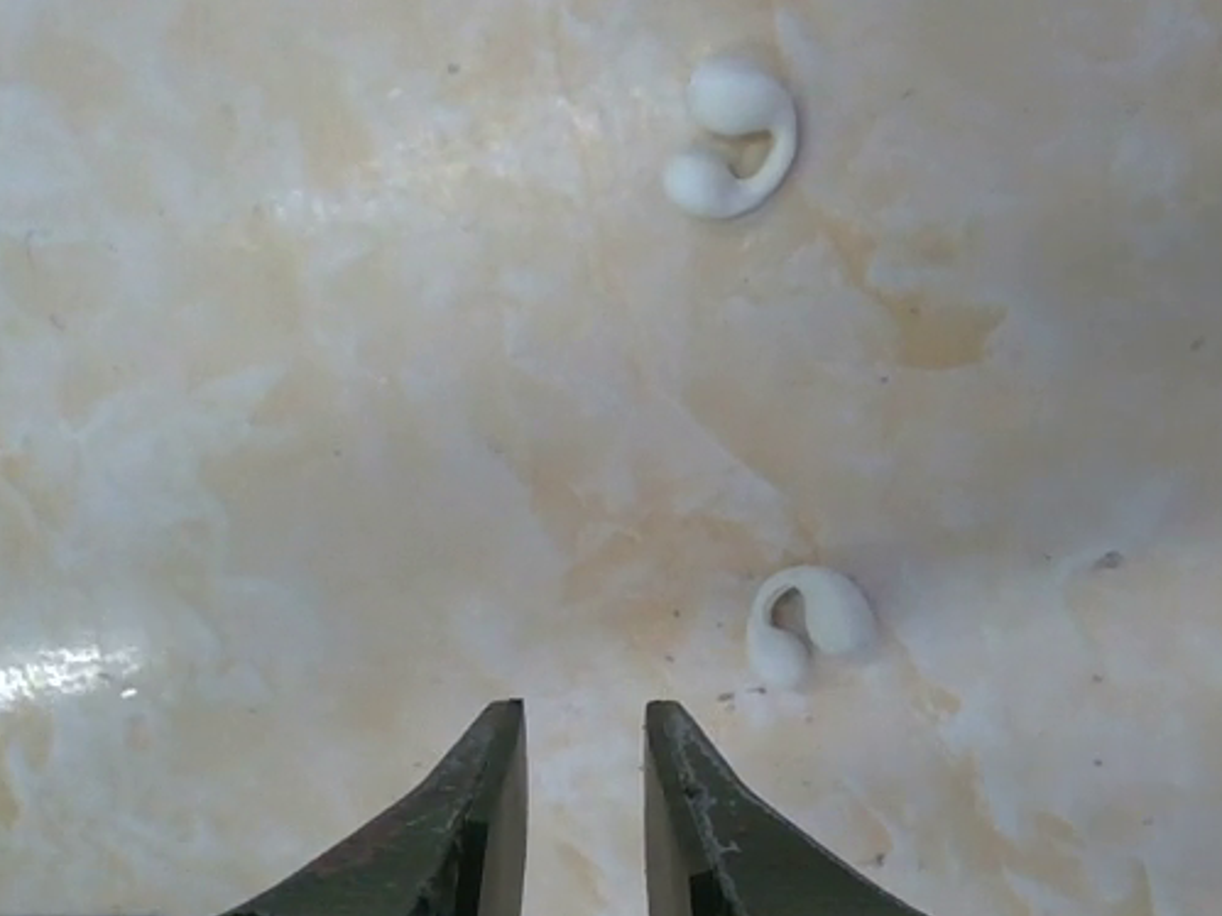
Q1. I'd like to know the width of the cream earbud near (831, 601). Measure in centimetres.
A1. 1.9

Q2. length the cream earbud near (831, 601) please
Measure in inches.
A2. 1.1

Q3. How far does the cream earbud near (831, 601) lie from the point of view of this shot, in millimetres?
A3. 218

